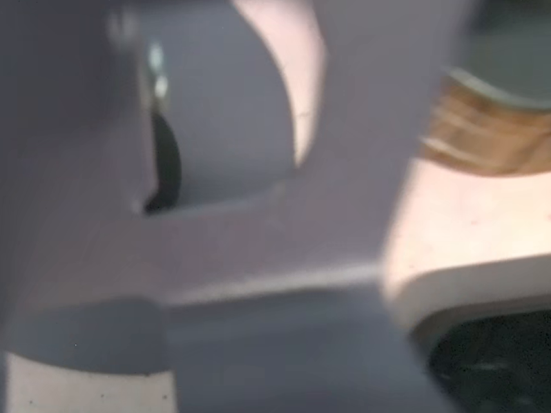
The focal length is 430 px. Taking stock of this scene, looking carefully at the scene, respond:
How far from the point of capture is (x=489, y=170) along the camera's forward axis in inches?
4.49

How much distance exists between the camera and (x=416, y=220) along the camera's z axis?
0.111 meters

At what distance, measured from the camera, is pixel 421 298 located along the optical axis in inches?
4.35

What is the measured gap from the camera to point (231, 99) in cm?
10.1

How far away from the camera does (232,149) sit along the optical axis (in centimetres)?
10.0

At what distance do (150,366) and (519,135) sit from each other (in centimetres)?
9.1

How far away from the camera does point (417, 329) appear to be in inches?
4.27

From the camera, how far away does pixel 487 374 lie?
4.12 inches

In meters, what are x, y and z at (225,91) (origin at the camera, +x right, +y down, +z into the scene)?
(-0.012, -0.023, 0.101)

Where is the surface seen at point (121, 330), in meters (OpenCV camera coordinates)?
(-0.035, 0.026, 0.092)

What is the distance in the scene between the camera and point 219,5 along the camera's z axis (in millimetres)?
101

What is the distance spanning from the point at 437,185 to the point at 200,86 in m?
0.058

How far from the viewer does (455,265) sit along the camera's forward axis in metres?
0.113

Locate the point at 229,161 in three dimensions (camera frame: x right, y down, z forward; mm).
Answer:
(-11, -9, 100)

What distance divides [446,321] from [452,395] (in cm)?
1.5
